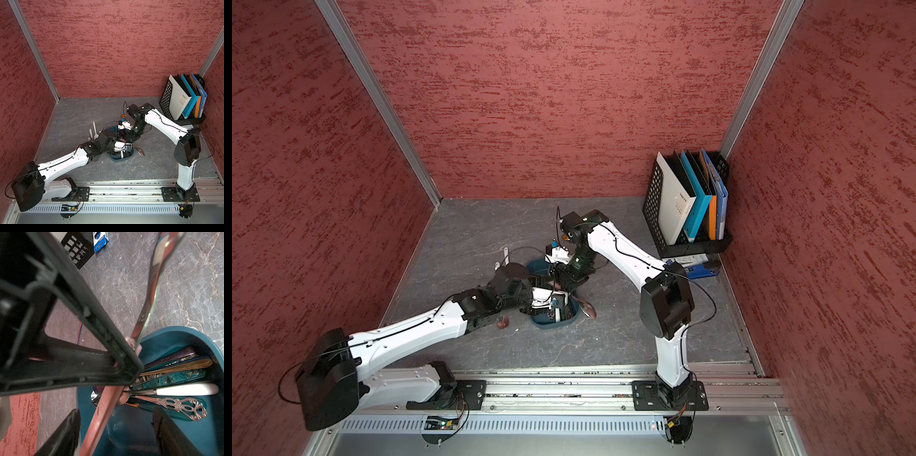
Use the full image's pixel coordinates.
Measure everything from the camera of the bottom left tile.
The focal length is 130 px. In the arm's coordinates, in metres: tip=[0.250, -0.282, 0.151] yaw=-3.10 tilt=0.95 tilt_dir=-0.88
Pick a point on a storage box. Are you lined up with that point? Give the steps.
Storage box: at (168, 340)
Where the gripper would land if lowered straight down: (117, 414)
Error right in the picture ≈ 0.010 m
Error up in the picture ≈ 0.072 m
Picture right, in the arm's axes = (cos(yaw), sin(yaw)) = (cos(-3.10), sin(-3.10)) = (-0.999, -0.042)
Picture up, in the arm's axes = (-sin(yaw), cos(yaw)) = (0.042, -0.999)
Move = error right · picture right + error up · picture up = 0.010 · (-0.999, -0.042) + 0.072 · (0.042, -0.999) = (-0.007, -0.072) m
Target = tip + move = (0.250, -0.282) + (-0.007, -0.072) = (0.243, -0.354) m
Length of the move = √((-0.007)² + (-0.072)²) = 0.072 m
Lined up (within 0.02 m)? 0.072 ≥ 0.02, so no
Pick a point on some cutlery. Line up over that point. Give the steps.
Cutlery: at (185, 389)
Where the gripper would land if lowered straight down: (117, 414)
Error right in the picture ≈ 0.021 m
Error up in the picture ≈ 0.008 m
Picture right, in the arm's axes = (cos(yaw), sin(yaw)) = (cos(-3.10), sin(-3.10)) = (-0.999, -0.042)
Picture up, in the arm's axes = (-sin(yaw), cos(yaw)) = (0.042, -0.999)
Move = error right · picture right + error up · picture up = 0.021 · (-0.999, -0.042) + 0.008 · (0.042, -0.999) = (-0.021, -0.009) m
Target = tip + move = (0.250, -0.282) + (-0.021, -0.009) = (0.229, -0.291) m
Length of the move = √((-0.021)² + (-0.009)²) = 0.023 m
Lined up already (within 0.02 m)? 0.023 ≥ 0.02, so no
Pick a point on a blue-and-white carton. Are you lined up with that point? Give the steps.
Blue-and-white carton: at (101, 240)
Where the gripper would land if lowered straight down: (117, 414)
Error right in the picture ≈ -0.152 m
Error up in the picture ≈ 0.381 m
Picture right, in the arm's axes = (cos(yaw), sin(yaw)) = (cos(-3.10), sin(-3.10)) = (-0.999, -0.042)
Picture up, in the arm's axes = (-sin(yaw), cos(yaw)) = (0.042, -0.999)
Move = error right · picture right + error up · picture up = -0.152 · (-0.999, -0.042) + 0.381 · (0.042, -0.999) = (0.168, -0.374) m
Target = tip + move = (0.250, -0.282) + (0.168, -0.374) = (0.418, -0.656) m
Length of the move = √(0.168² + (-0.374)²) = 0.410 m
Lined up (within 0.02 m)? 0.410 ≥ 0.02, so no
